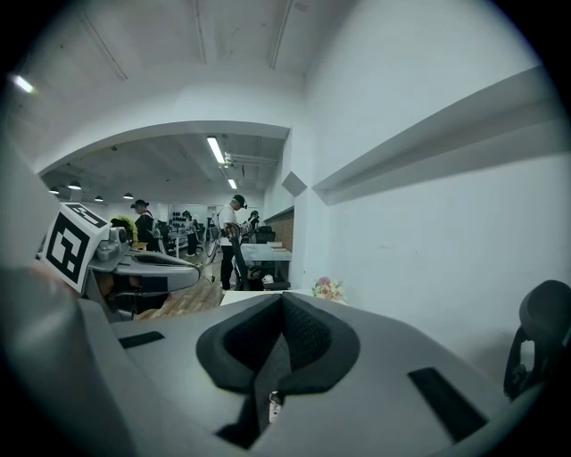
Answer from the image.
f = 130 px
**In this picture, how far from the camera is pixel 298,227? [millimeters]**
1298 millimeters

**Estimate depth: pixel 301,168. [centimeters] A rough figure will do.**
108 centimeters

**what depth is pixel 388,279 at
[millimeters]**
529 millimeters

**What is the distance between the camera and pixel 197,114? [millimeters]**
940 millimeters

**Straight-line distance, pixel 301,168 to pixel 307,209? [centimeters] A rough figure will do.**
35 centimeters

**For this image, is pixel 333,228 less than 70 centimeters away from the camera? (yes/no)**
No

